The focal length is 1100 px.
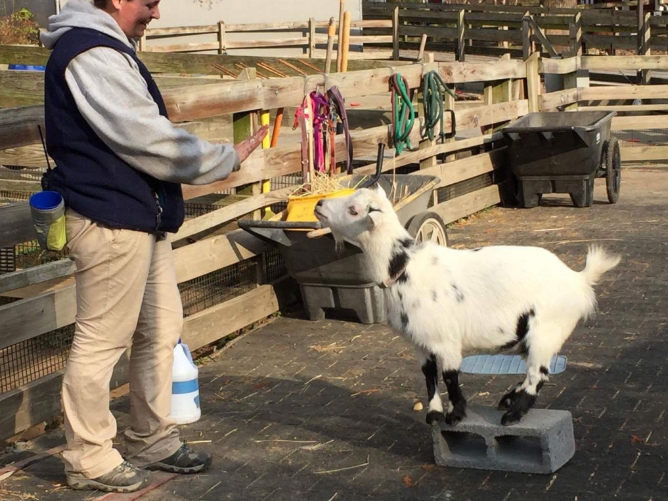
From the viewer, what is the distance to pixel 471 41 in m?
33.8

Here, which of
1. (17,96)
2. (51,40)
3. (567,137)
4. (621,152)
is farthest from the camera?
(621,152)

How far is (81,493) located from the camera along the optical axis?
456 centimetres

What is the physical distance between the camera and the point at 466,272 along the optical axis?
16.2ft

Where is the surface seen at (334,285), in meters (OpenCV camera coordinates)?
(0.00, 0.23, 7.24)

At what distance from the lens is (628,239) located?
9.82 metres

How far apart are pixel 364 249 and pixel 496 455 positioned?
3.52 ft

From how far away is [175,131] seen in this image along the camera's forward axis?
425cm

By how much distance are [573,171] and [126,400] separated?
661cm

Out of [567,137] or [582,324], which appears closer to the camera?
[582,324]

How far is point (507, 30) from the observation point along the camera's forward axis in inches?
1199

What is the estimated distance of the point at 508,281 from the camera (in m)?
4.80

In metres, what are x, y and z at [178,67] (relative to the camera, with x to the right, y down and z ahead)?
(-1.70, -2.01, 12.05)

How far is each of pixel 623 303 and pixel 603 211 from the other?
3.85 meters

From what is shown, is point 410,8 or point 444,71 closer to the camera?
point 444,71

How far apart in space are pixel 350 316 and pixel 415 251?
2571mm

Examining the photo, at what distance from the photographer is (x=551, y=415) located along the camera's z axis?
189 inches

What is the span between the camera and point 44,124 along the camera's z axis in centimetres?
515

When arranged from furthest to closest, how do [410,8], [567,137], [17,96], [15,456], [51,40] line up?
[410,8], [567,137], [17,96], [15,456], [51,40]

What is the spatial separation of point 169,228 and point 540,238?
6159 mm

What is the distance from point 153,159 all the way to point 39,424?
1888mm

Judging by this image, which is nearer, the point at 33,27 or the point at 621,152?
the point at 621,152

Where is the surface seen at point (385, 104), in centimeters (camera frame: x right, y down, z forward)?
(79, -227, 1706)
